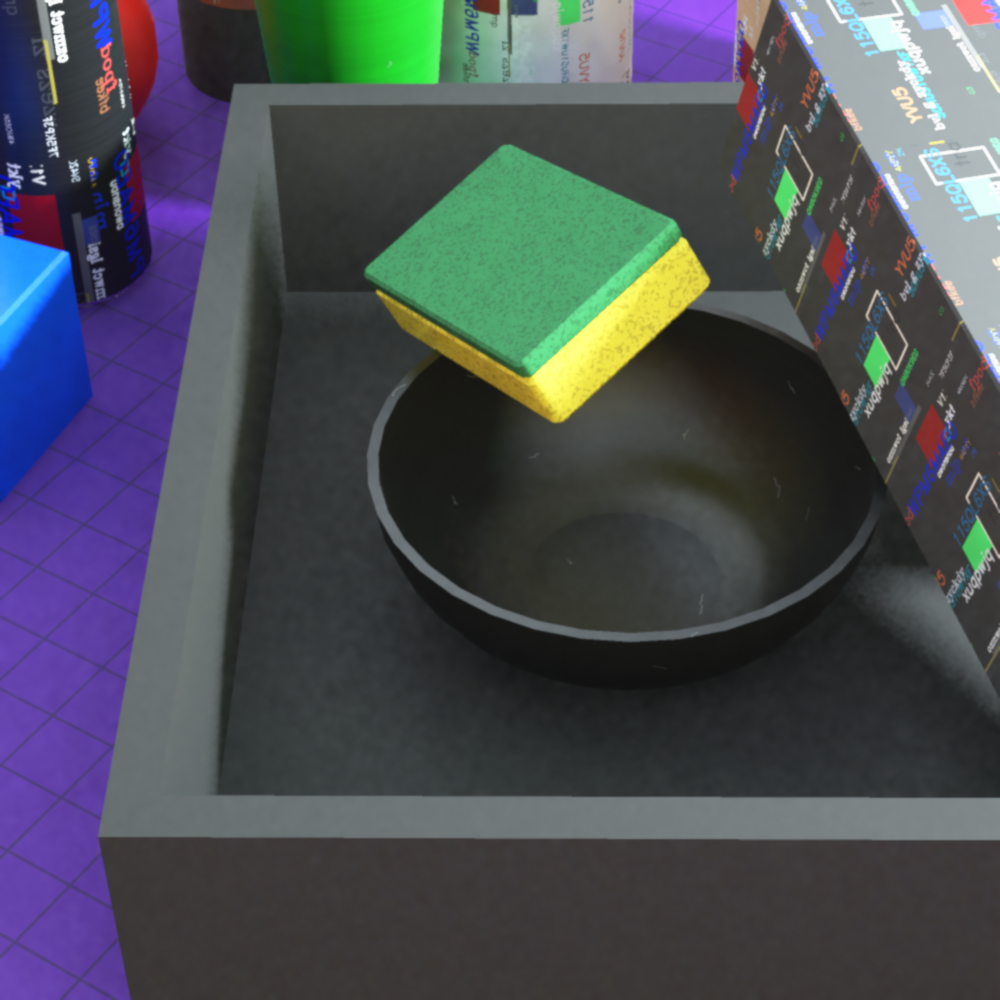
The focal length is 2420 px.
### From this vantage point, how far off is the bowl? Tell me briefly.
Along the camera's viewing axis, the bowl is 70.6 centimetres out.

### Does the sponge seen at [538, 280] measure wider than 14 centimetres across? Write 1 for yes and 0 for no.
0

